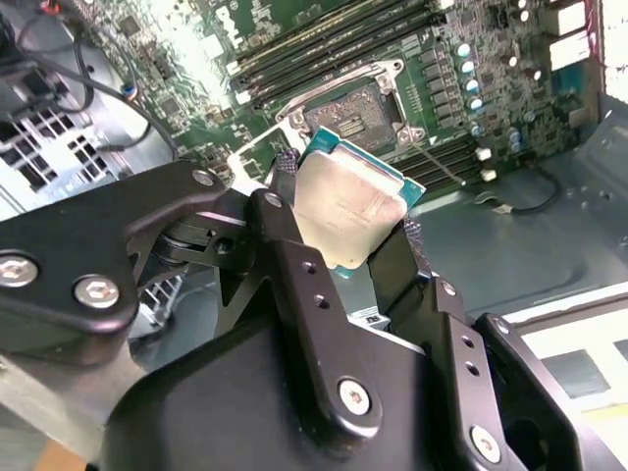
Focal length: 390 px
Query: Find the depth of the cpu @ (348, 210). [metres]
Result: 0.145 metres.
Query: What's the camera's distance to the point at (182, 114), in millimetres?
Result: 304 millimetres, roughly.
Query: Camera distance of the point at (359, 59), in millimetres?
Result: Its depth is about 275 millimetres.
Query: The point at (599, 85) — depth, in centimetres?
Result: 25.4 centimetres from the camera.
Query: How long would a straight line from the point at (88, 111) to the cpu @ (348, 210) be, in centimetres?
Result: 27.8 centimetres or so.
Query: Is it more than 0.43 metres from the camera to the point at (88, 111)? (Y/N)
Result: N.
